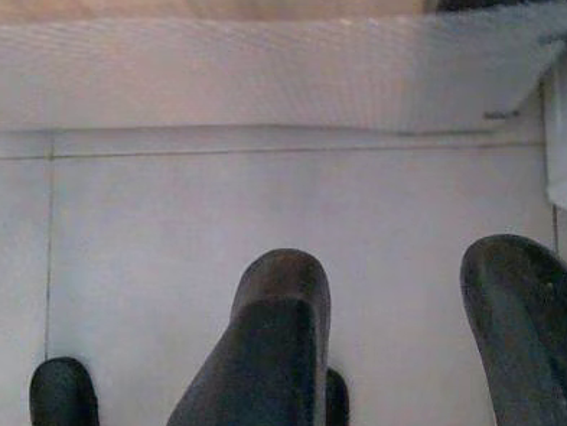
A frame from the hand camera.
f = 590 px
What's the distance to the spot at <432, 415> from the camera position in metres? Roughly is fine. -> Around 0.60 metres.
How far does the camera sit from the spot at <538, 143> in metres? Roughly is fine. -> Around 0.61 metres.
ok so the spot at <540, 250> and the spot at <103, 23>, which one is further away from the camera in this shot -> The spot at <103, 23>.
If I drew a straight line from the spot at <166, 19> to the spot at <103, 23>, how long would it be in metres? Roughly is fine. -> Around 0.05 metres.
Along the viewing direction, how far away is the spot at <166, 19> in metres? Roughly is fine. -> Around 0.42 metres.
which is deeper the spot at <117, 70> or the spot at <134, 309> -> The spot at <134, 309>.
